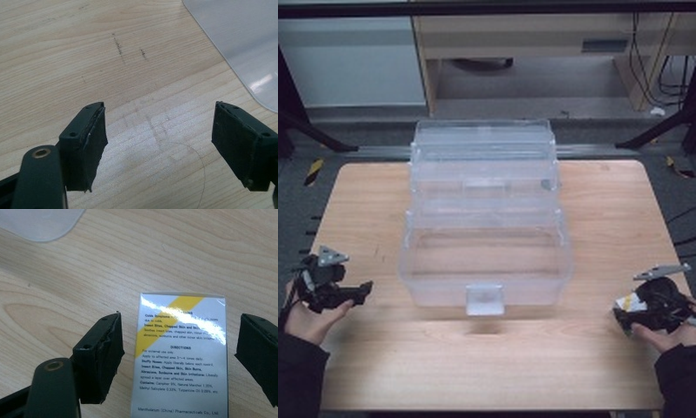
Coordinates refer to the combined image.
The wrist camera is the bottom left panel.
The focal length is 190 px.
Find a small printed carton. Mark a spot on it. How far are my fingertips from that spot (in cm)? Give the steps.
Where the fingertips would meet: pixel (178, 324), depth ≈ 11.2 cm
Small printed carton: pixel (182, 357), depth ≈ 9.0 cm
Ahead = object depth - fingertip depth = 9.0 - 11.2 = -2.2 cm
Right of the fingertips ≈ 0.0 cm
Down from the fingertips ≈ 1.5 cm
Total distance = sqrt(ahead^2 + right^2 + down^2) = sqrt((-2.2)^2 + 0.0^2 + 1.5^2) = 2.7 cm
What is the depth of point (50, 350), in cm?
13.6
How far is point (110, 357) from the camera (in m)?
0.080
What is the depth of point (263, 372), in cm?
7.8
